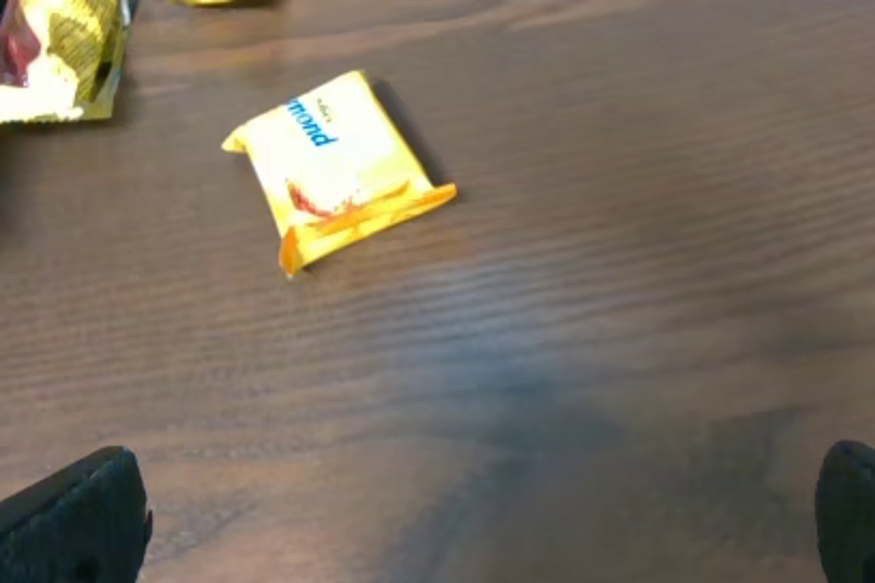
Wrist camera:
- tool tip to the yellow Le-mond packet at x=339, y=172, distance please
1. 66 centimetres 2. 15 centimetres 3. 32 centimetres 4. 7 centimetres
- 2
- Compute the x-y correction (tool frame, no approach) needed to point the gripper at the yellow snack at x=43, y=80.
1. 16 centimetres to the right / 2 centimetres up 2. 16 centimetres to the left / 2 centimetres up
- 2
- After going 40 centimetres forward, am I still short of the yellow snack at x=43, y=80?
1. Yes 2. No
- 2
